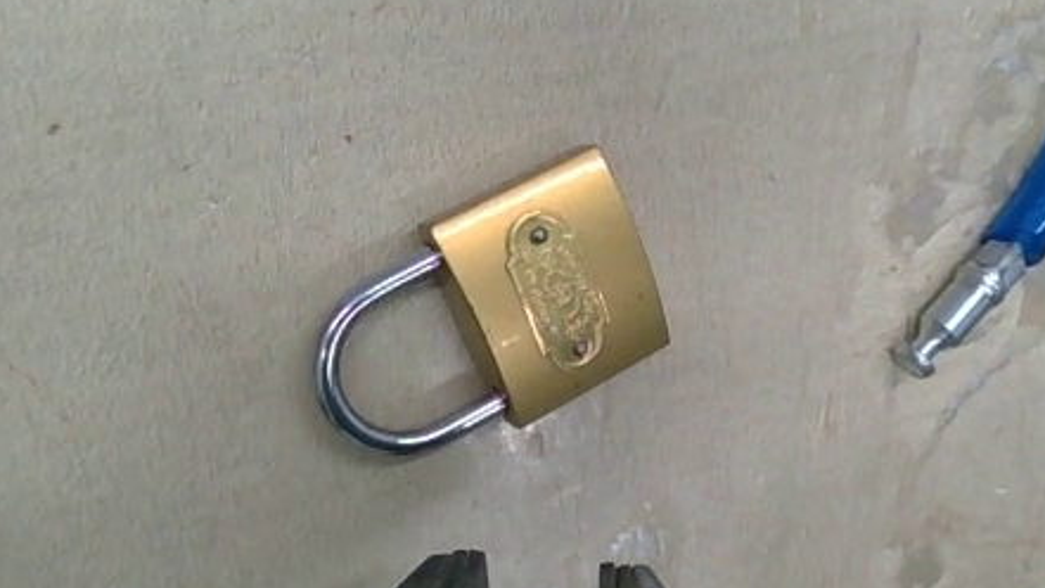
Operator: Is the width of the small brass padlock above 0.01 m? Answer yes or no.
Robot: Yes.
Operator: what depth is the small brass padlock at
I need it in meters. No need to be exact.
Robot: Roughly 0.16 m from the viewpoint.
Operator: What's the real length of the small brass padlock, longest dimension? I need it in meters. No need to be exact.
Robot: It measures roughly 0.06 m.
